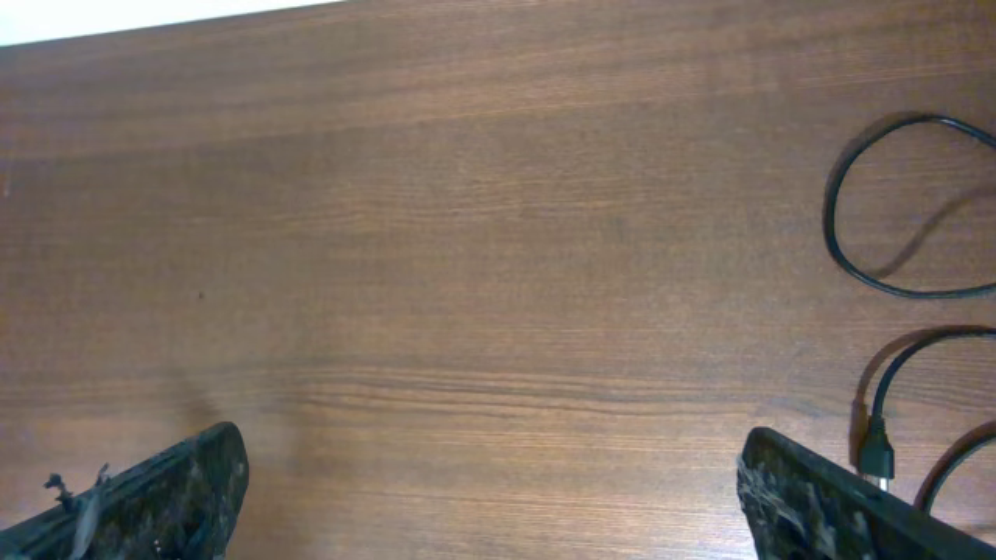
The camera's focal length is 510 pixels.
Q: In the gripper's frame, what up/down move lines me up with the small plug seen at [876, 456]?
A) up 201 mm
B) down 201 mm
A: B) down 201 mm
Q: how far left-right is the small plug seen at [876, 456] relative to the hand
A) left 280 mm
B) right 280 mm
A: B) right 280 mm
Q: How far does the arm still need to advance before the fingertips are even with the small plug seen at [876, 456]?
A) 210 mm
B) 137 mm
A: A) 210 mm
